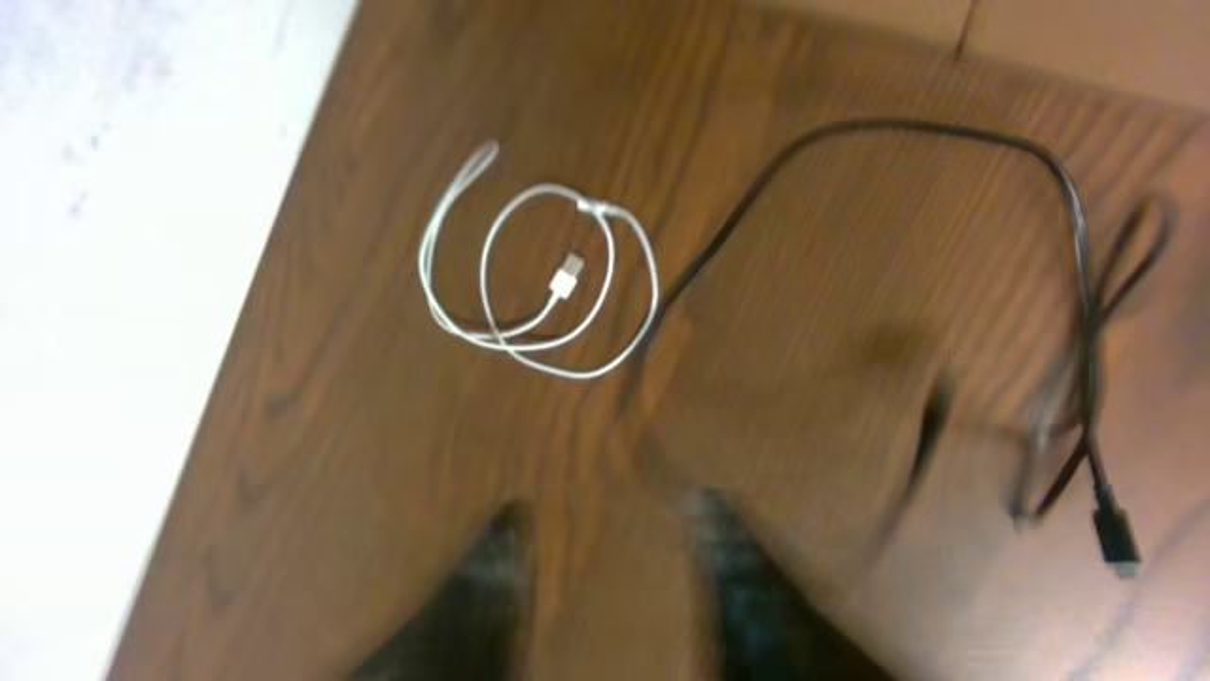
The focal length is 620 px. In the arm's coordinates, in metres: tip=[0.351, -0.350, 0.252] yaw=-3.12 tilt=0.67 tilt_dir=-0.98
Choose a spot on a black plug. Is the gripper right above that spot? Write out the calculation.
Black plug: pixel (1120, 549)
Going straight down, the gripper lands at: (790, 459)
Offset right in the image ≈ 0.139 m
Offset up in the image ≈ -0.034 m
Image right, in the arm's axes = (cos(yaw), sin(yaw)) = (cos(-3.12), sin(-3.12)) = (-1.000, -0.022)
Image up, in the arm's axes = (-sin(yaw), cos(yaw)) = (0.022, -1.000)
Move = offset right · image right + offset up · image up = 0.139 · (-1.000, -0.022) + (-0.034) · (0.022, -1.000) = (-0.140, 0.031) m
New position = tip + move = (0.351, -0.350) + (-0.140, 0.031) = (0.211, -0.319) m
Length of the move = √((-0.140)² + 0.031²) = 0.143 m
Lined up (within 0.02 m)? 0.143 ≥ 0.02, so no
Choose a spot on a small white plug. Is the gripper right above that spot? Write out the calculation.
Small white plug: pixel (564, 277)
Going straight down, the gripper lands at: (790, 459)
Offset right in the image ≈ -0.132 m
Offset up in the image ≈ 0.109 m
Image right, in the arm's axes = (cos(yaw), sin(yaw)) = (cos(-3.12), sin(-3.12)) = (-1.000, -0.022)
Image up, in the arm's axes = (-sin(yaw), cos(yaw)) = (0.022, -1.000)
Move = offset right · image right + offset up · image up = -0.132 · (-1.000, -0.022) + 0.109 · (0.022, -1.000) = (0.134, -0.106) m
New position = tip + move = (0.351, -0.350) + (0.134, -0.106) = (0.485, -0.456) m
Length of the move = √(0.134² + (-0.106)²) = 0.171 m
Lined up (within 0.02 m)? 0.171 ≥ 0.02, so no
